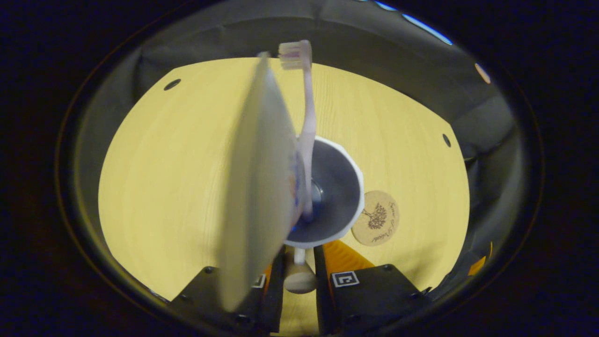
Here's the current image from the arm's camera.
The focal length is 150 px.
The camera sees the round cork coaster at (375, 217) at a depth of 20.8 centimeters.
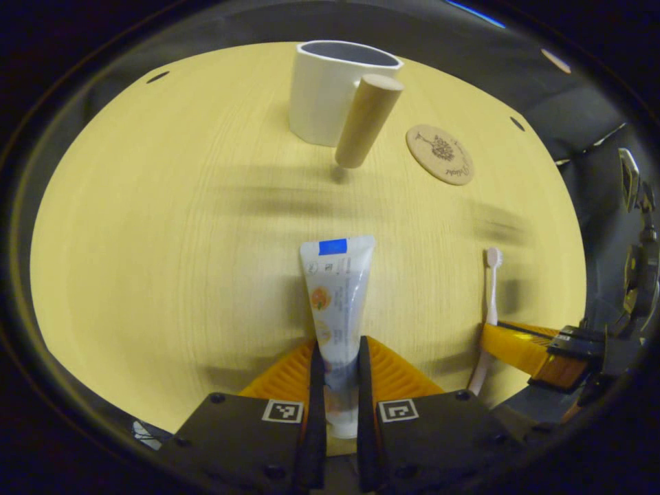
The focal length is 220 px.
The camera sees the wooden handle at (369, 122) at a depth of 10.5 centimeters.
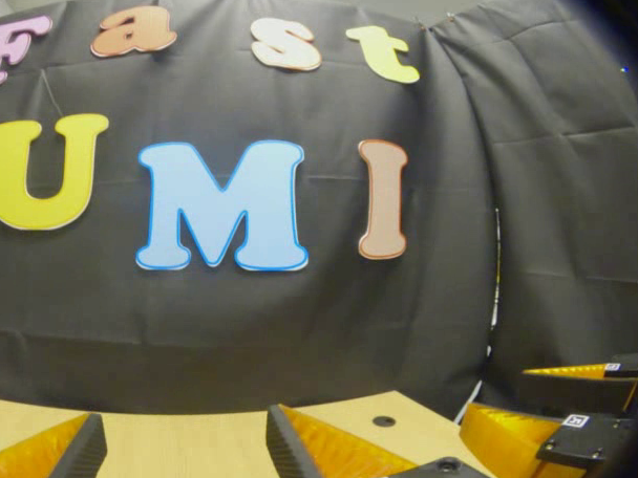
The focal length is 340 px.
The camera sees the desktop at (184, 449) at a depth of 45.8 centimeters.
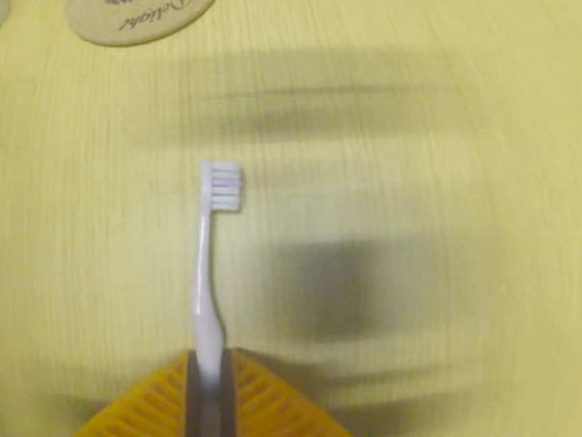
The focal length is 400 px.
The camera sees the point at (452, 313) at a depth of 14.7 centimeters.
